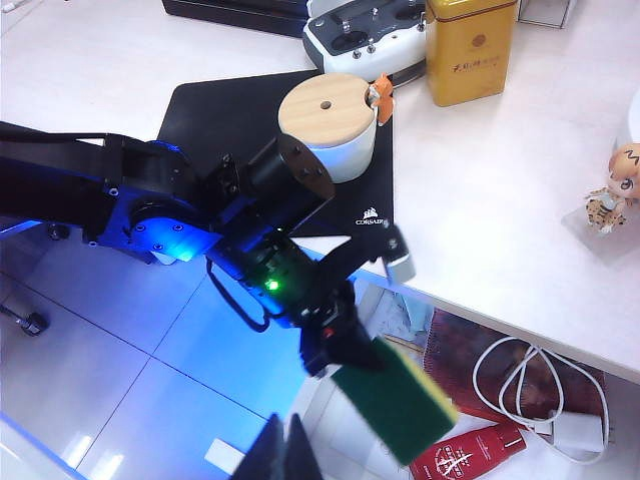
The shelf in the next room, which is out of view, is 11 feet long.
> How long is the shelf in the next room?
The shelf in the next room is 11 feet long.
> Who's closer to the camera, pixel <150, 408> or the lidded mug at <331, 120>?
The lidded mug at <331, 120>
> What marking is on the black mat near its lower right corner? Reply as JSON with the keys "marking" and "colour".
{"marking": "Corsair logo and name", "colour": "white"}
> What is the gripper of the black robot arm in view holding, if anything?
A green and yellow block
> What's the distance from my viewpoint to the black mat at <221, 114>?
~0.63 m
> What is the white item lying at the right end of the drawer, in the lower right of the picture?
A charger with a white cable
